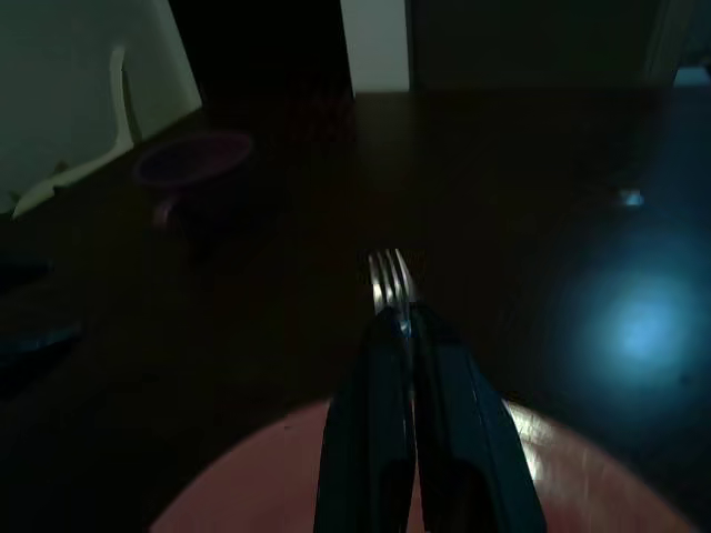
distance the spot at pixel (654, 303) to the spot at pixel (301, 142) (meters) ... 0.385
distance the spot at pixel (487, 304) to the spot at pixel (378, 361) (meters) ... 0.191
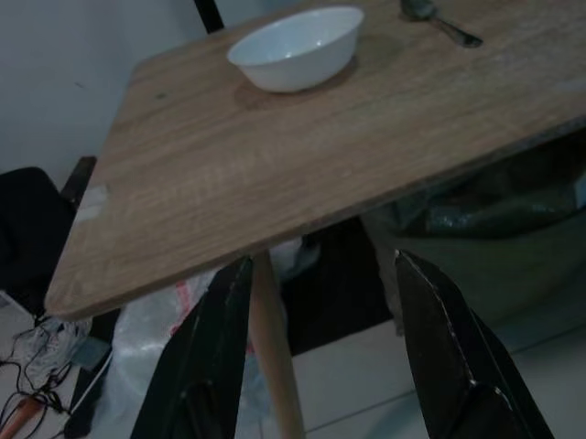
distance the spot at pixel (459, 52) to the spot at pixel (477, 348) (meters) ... 0.381
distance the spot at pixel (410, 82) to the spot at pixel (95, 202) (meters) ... 0.325
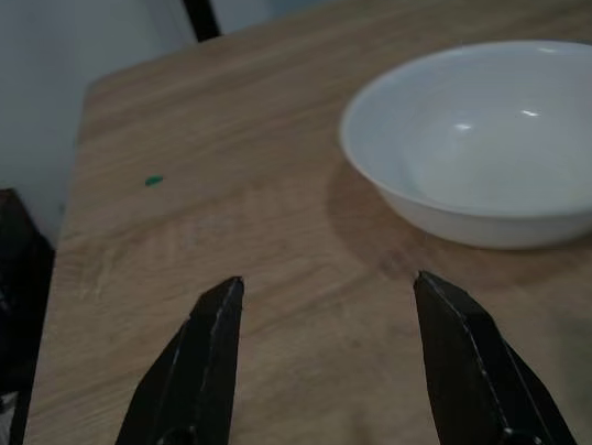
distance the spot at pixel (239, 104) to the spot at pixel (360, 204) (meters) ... 0.192
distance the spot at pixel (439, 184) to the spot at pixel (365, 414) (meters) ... 0.138
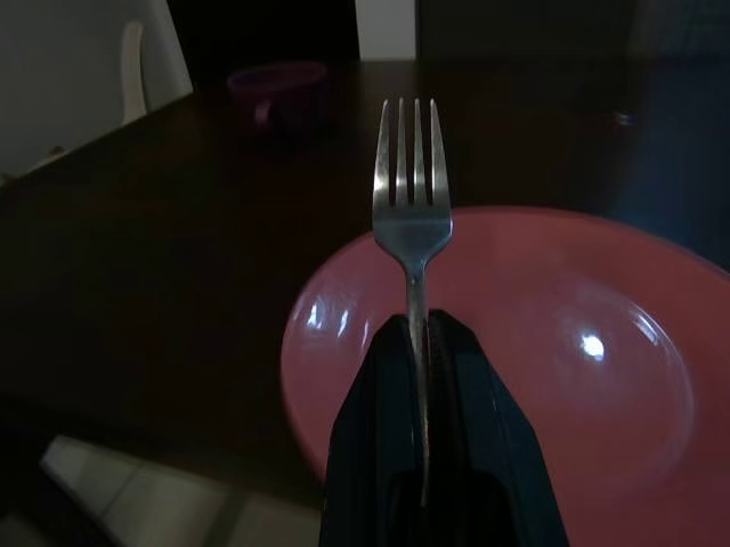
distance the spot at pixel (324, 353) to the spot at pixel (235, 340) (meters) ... 0.061
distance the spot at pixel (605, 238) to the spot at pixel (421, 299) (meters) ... 0.176
